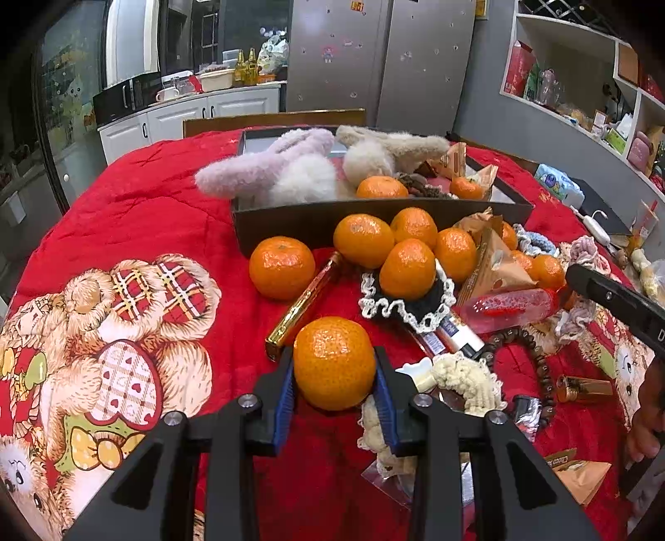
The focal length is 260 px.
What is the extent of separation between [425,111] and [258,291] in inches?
53.46

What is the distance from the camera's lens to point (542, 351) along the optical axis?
139 millimetres

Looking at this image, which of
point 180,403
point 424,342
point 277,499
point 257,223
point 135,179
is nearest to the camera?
point 277,499

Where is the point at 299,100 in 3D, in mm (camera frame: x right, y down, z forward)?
(-156, -856, 937)

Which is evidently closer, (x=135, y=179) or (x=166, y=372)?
(x=166, y=372)

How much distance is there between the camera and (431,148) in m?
0.200

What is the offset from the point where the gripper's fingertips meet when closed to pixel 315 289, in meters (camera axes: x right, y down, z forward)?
(-0.010, -0.033, 0.010)

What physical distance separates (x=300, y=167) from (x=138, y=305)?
14.6 cm

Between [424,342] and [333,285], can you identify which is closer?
[424,342]

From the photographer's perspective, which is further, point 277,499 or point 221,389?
point 221,389

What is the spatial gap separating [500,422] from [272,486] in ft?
0.311

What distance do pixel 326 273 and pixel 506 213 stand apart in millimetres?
202

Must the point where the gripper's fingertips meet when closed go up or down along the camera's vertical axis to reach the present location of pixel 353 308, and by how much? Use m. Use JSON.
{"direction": "up", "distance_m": 0.021}

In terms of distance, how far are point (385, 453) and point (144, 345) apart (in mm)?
141

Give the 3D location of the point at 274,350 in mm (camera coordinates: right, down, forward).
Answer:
(-29, 31, 118)

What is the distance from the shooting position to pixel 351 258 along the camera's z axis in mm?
155

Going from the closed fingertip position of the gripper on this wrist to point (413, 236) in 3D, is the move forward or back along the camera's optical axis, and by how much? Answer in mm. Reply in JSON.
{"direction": "forward", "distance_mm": 26}

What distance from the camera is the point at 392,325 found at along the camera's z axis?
145mm

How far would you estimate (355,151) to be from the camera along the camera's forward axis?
0.697ft

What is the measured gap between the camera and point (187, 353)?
12.0 cm

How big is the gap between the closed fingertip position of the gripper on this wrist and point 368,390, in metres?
0.036

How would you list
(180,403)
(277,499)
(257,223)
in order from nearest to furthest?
(277,499) < (180,403) < (257,223)

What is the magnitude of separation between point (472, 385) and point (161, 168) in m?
0.430

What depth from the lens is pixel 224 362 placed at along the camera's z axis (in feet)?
0.395

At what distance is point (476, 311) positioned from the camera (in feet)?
0.465

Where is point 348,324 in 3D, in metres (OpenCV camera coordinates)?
(0.007, 0.016, 0.105)

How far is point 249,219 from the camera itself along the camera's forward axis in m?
0.150
